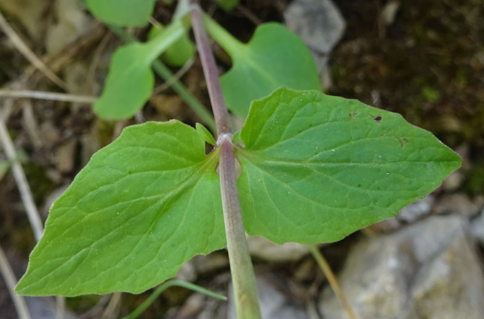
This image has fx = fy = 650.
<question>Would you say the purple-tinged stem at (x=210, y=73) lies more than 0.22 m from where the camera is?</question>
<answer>no</answer>
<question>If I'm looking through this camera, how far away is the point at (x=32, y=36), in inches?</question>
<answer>Estimated at 7.8 in.</answer>
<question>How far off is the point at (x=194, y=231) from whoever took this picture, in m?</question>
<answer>Roughly 0.124 m from the viewpoint.</answer>
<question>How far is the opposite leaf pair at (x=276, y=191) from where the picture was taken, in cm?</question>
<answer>12.6 cm or so.</answer>
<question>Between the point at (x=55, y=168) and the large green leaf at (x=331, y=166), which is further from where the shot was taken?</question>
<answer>The point at (x=55, y=168) is deeper.</answer>
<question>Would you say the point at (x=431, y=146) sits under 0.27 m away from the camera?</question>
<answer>yes</answer>
